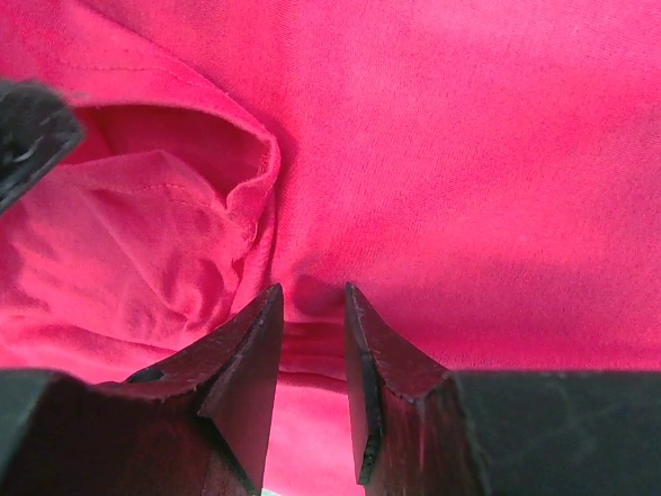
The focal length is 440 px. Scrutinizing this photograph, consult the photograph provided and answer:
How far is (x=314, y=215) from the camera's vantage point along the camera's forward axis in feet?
0.48

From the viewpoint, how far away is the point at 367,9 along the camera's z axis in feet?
0.40

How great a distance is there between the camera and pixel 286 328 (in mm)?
163

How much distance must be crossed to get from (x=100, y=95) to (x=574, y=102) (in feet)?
0.45

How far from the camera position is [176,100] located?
5.20 inches

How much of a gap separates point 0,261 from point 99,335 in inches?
2.00

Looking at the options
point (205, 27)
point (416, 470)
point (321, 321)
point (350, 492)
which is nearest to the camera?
point (416, 470)

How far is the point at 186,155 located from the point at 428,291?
92 mm

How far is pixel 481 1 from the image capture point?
0.378 ft

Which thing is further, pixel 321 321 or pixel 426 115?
pixel 321 321

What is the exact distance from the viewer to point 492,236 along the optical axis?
0.444ft

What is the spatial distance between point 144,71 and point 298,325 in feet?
0.33

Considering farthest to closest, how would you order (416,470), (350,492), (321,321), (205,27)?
(350,492) → (321,321) → (205,27) → (416,470)

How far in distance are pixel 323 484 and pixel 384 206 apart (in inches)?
5.06

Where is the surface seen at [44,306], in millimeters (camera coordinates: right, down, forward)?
(-123, 25, 188)

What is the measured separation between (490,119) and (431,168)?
0.069 ft

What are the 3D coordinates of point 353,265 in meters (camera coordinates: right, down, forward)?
(0.008, 0.006, 0.149)

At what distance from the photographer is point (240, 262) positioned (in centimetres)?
15.3

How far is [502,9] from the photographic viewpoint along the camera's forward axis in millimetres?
115

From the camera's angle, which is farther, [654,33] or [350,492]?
[350,492]

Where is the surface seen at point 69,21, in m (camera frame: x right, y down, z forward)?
(-0.083, -0.072, 0.138)

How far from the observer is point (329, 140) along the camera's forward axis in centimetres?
13.7

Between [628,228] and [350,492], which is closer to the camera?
[628,228]
